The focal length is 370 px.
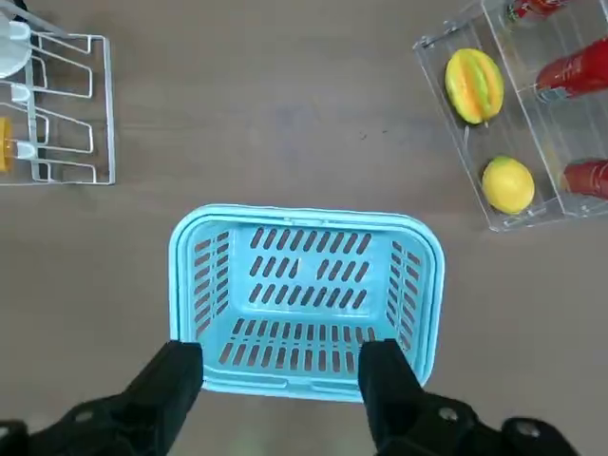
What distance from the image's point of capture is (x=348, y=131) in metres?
0.57

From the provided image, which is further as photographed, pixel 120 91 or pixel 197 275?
pixel 120 91

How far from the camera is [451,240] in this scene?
0.59 metres

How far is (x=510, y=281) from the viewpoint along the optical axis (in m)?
0.60

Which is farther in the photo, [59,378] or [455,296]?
[59,378]

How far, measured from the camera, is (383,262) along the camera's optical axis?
1.967ft

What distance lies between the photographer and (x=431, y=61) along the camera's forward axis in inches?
21.61

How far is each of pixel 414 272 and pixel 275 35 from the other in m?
0.41

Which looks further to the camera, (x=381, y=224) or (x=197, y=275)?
(x=197, y=275)

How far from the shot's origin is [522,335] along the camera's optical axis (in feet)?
2.00

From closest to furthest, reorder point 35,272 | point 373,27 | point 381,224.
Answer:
point 381,224 → point 373,27 → point 35,272

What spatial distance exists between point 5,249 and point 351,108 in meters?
0.64

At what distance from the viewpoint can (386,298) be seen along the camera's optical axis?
598 mm

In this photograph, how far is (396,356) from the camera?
12.0 cm

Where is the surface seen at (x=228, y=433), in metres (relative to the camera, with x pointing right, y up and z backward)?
(-0.144, -0.371, -0.671)

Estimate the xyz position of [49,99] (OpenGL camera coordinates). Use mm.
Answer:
(-417, 215, -590)

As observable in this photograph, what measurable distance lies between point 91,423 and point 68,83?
0.66m

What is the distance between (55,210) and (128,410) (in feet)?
2.15

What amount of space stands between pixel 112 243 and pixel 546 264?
0.72 metres

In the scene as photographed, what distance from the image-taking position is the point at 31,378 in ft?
2.21

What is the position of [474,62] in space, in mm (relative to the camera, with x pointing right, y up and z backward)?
(228, 231, -495)

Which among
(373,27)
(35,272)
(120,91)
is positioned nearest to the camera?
(373,27)

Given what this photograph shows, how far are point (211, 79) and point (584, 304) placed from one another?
70.4 cm
